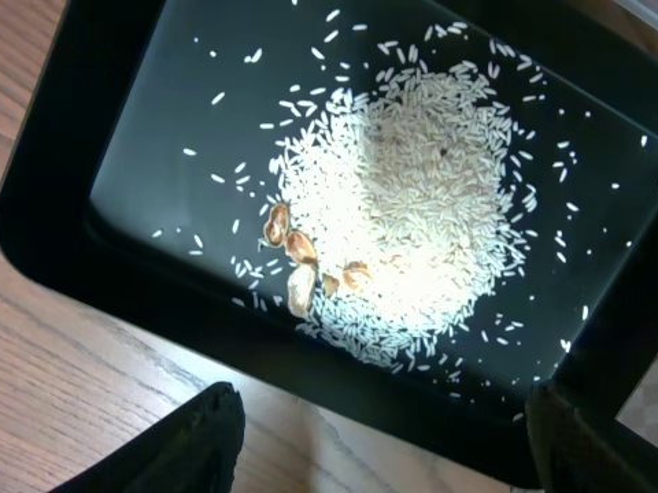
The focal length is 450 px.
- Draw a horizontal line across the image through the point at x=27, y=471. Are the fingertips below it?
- no
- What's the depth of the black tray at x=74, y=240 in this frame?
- approximately 7.9 in
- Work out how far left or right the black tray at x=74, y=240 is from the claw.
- left: 5.5 in
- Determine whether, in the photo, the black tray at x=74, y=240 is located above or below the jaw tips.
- above
